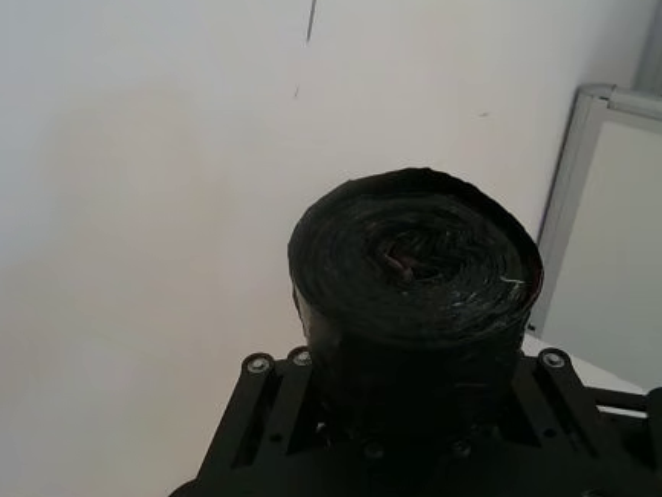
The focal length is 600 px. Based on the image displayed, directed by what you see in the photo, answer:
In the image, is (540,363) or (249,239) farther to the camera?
(249,239)

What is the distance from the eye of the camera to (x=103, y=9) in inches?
7.85

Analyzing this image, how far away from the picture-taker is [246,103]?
0.267m

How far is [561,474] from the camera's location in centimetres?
11.1

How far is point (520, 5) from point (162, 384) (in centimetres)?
37.4

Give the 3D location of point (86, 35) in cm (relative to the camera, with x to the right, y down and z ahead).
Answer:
(-7.8, -6.8, 19.9)

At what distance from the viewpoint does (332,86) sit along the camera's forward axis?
0.308 metres

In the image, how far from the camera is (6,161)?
0.199 meters

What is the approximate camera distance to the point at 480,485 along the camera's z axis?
11.2cm

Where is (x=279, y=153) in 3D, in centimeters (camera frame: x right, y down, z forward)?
(-2.5, -4.6, 29.8)

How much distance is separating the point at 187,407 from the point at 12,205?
164 millimetres

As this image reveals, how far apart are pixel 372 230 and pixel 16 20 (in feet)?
0.421

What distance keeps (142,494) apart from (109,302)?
0.139 meters

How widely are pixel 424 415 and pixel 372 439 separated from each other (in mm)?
13

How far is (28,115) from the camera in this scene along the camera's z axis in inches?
7.74

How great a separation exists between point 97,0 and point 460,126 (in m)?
0.310

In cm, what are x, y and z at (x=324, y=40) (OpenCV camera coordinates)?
(-0.2, -9.9, 28.9)

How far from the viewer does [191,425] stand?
34.6 centimetres

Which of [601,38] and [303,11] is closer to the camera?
[303,11]

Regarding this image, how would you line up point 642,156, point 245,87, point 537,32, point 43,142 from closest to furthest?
point 43,142 < point 245,87 < point 537,32 < point 642,156

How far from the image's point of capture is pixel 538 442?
0.426 feet

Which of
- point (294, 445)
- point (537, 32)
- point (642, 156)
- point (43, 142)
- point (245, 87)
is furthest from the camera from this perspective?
point (642, 156)
